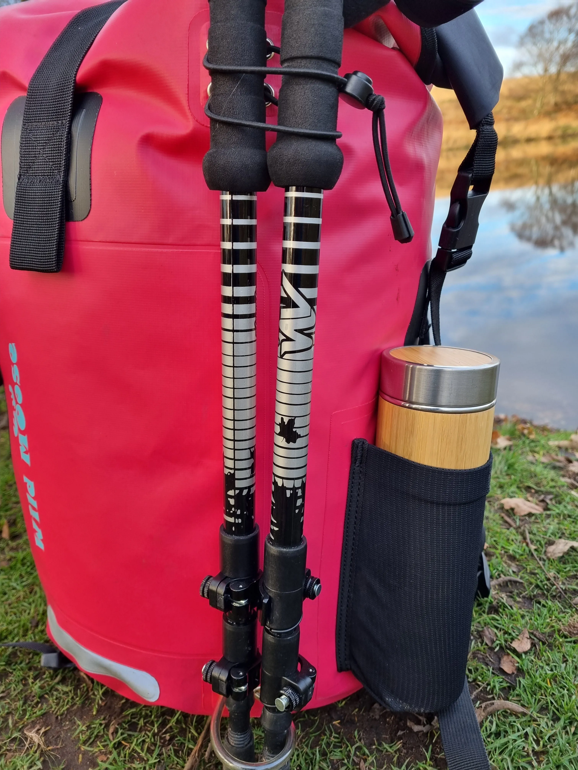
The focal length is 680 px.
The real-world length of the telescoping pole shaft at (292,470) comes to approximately 31.4 cm.
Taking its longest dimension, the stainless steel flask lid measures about 7.0 cm.
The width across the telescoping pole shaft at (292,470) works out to 1.7 cm.
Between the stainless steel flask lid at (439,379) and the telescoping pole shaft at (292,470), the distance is 10.4 cm.
